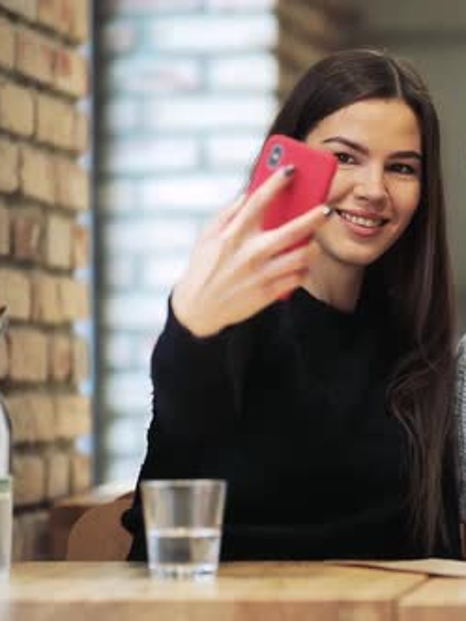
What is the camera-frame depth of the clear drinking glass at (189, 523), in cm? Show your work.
Edge pixels: (185, 479), (184, 579)
Real size across the line of sight ≈ 9.0 cm
Size in the image = sqrt((185 - 184)^2 + (579 - 479)^2) = 100 px
Focal length ≈ 2760 px
Distance from the camera = focal length * real size / size in the image = 2760 * 9.0 / 100 = 248.4 cm
